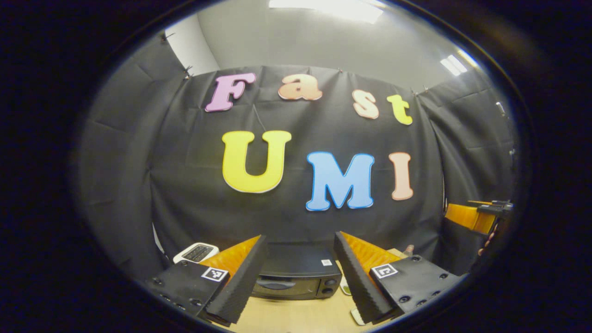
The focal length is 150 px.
Prompt: Find the real distance, not the image one, between the surface at [258, 144] and the surface at [184, 89]. I need it in cm.
Response: ~81.1 centimeters

Prompt: Depth reading at the surface at [337, 103] (cm)?
Response: ~74.9 centimeters

Prompt: Quick one: depth of the surface at [322, 161] (cm)?
Response: ~69.6 centimeters

Prompt: In three-dimensional space, how far apart are the surface at [413, 106] and the surface at [342, 198] (cm)?
Response: ~101.8 centimeters

Prompt: distance camera the surface at [413, 106]
I need it in cm.
Response: ~79.0 centimeters

